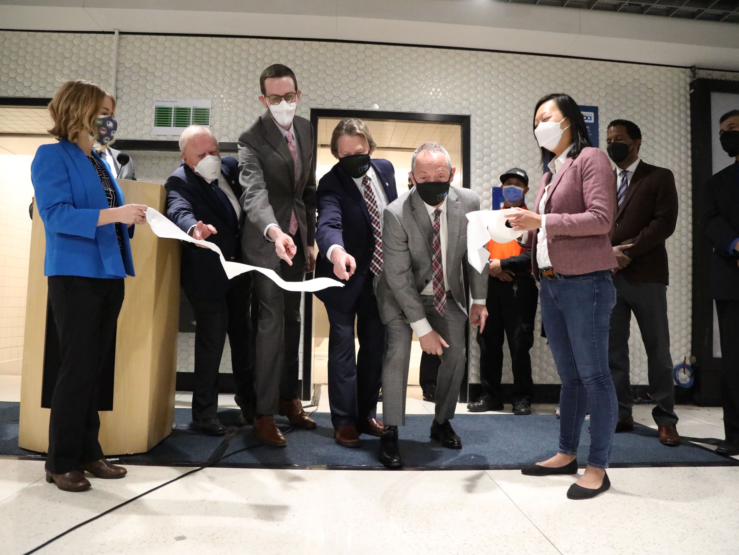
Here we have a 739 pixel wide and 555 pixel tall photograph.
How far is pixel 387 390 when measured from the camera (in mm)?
2200

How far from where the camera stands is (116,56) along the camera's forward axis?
3.80 meters

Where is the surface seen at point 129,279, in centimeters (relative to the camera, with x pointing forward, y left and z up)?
(216, 112, -1)

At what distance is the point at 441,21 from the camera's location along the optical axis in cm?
362

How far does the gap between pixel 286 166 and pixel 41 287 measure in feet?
4.17

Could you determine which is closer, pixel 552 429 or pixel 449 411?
pixel 449 411

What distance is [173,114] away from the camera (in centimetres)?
379

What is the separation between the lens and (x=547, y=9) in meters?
3.69

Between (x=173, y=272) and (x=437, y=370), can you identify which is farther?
(x=437, y=370)

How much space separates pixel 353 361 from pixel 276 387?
1.35 ft

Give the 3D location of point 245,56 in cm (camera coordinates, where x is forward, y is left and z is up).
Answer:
(385, 103, 183)

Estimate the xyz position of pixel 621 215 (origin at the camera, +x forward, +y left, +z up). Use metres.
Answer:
(2.82, -1.52, 0.38)

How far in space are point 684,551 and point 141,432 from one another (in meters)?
2.10

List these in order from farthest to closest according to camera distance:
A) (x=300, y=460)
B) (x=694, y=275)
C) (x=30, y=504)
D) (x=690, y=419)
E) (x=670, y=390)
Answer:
1. (x=694, y=275)
2. (x=690, y=419)
3. (x=670, y=390)
4. (x=300, y=460)
5. (x=30, y=504)

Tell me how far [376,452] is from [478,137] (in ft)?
9.17

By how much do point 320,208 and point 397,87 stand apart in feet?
6.64

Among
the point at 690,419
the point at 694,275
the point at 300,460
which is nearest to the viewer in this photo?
the point at 300,460

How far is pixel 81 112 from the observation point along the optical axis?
175 centimetres

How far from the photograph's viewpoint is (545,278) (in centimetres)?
195

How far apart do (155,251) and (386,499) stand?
1.51m

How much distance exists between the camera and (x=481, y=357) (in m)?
3.54

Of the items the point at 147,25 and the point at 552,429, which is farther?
the point at 147,25

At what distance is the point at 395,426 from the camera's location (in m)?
2.19
